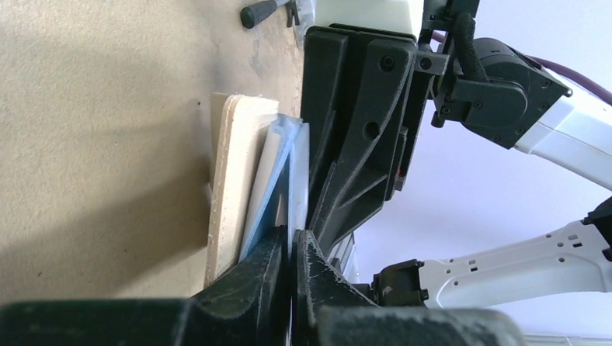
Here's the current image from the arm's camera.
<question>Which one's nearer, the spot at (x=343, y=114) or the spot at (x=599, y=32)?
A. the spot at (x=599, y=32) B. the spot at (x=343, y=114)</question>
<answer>B</answer>
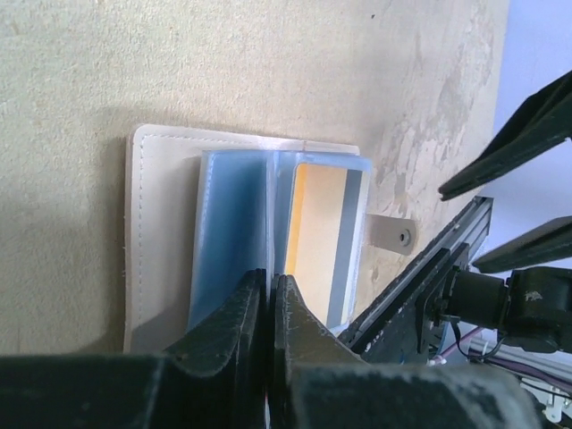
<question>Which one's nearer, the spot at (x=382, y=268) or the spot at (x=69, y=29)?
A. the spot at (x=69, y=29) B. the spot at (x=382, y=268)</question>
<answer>A</answer>
